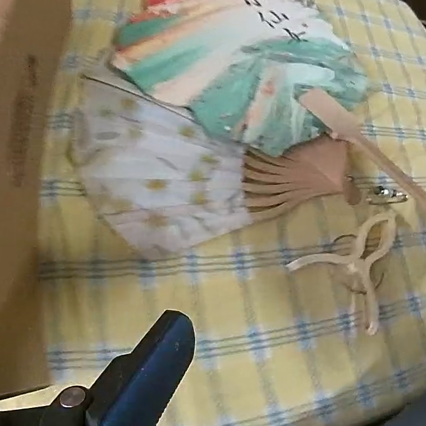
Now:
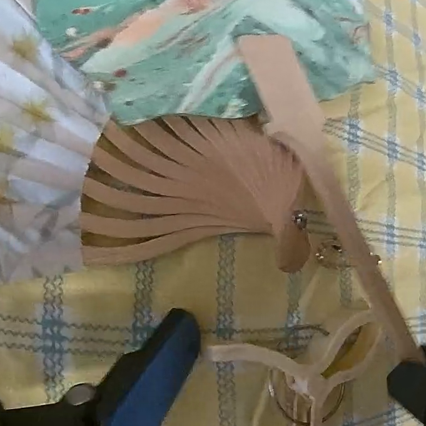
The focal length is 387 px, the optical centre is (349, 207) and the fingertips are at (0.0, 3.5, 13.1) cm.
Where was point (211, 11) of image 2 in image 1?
[278, 90]
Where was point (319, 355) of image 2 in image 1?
[355, 247]
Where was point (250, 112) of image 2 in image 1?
[322, 131]
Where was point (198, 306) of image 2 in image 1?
[310, 235]
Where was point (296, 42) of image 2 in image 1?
[324, 86]
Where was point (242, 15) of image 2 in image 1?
[292, 85]
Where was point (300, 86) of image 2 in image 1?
[338, 108]
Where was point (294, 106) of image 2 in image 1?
[341, 120]
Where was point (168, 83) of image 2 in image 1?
[282, 133]
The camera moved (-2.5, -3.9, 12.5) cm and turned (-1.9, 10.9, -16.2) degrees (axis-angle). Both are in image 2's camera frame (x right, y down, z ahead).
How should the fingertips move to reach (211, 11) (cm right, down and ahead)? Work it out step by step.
In image 1: (278, 90)
Lens distortion: too large to triangulate
Depth by eye ≈ 12.9 cm
Right of the camera ≈ -5.4 cm
Down from the camera ≈ -7.6 cm
Offset = (right, down, depth) − fingertips = (-5.4, -7.6, 12.9) − (0.0, 3.5, 13.1) = (-5.4, -11.1, -0.2) cm
Between the fingers? no
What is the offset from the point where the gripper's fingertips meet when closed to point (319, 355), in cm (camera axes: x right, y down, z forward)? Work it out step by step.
In image 1: (355, 247)
Lens distortion: small
Without the rotation = (355, 247) rotated by (1.9, -10.9, 16.2) degrees = (272, 224)
Shift in y = 224 − 355 = -131 px
Pixels from centre = 224 − 207 = 17 px
Depth = (focal length × move down − pixels from centre × move ahead) ÷ shift = (387 × (-3.9) − 17 × 12.5) ÷ (-131) = (-1509.3 − 212.5) ÷ (-131) = -1721.8 ÷ (-131) = 13.1 cm
Right of the camera ≈ -1.1 cm
Down from the camera ≈ 5.3 cm
Offset = (right, down, depth) − fingertips = (-1.1, 5.3, 13.1) − (0.0, 3.5, 13.1) = (-1.1, 1.8, 0.0) cm
Between the fingers? maybe
